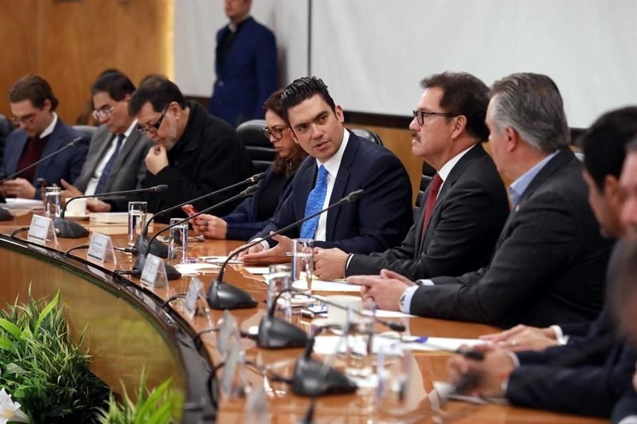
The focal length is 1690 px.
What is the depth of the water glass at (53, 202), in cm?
704.7
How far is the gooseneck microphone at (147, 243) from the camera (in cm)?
525.6
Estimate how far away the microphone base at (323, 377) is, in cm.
299.7
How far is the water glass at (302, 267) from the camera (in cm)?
440.1
